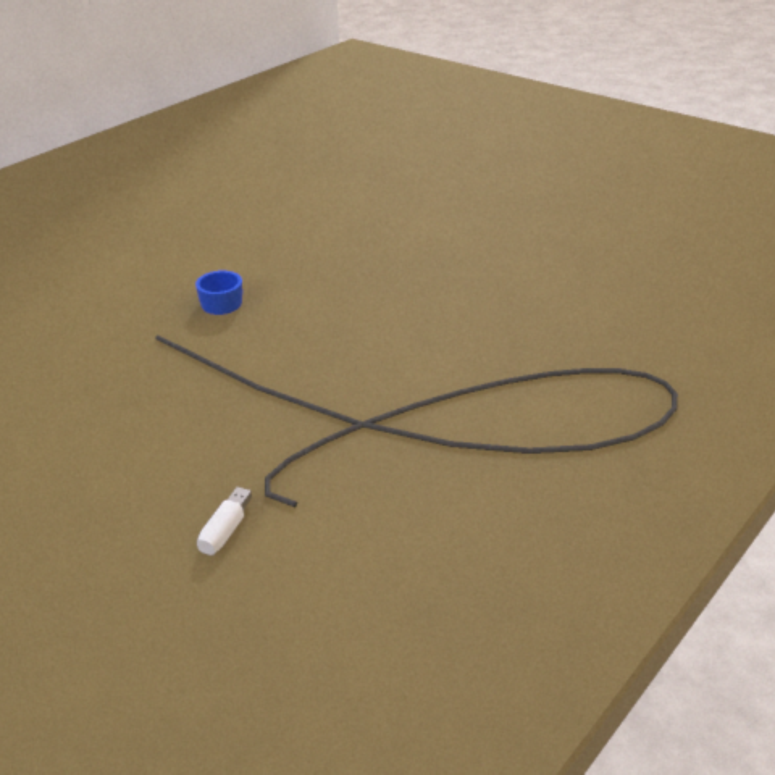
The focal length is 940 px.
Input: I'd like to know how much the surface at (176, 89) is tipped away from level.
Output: 90°.
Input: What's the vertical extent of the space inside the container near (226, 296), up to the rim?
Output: 13 mm.
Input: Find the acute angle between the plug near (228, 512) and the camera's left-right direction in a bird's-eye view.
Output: 69°.
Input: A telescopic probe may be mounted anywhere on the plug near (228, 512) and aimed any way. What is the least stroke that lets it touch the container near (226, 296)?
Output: 182 mm.
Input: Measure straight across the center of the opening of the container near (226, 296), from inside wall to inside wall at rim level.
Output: 26 mm.
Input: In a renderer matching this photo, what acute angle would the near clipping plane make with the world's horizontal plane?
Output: 53°.
